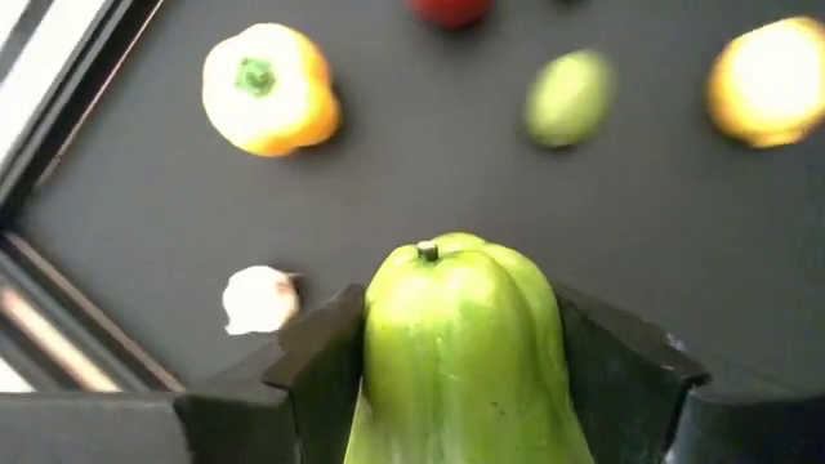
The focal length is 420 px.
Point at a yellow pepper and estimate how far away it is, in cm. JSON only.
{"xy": [271, 102], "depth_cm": 25.0}
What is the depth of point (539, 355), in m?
0.085
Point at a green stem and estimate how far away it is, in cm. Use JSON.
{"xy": [255, 79], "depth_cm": 24.8}
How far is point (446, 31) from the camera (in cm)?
30.4
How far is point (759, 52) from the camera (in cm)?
24.2
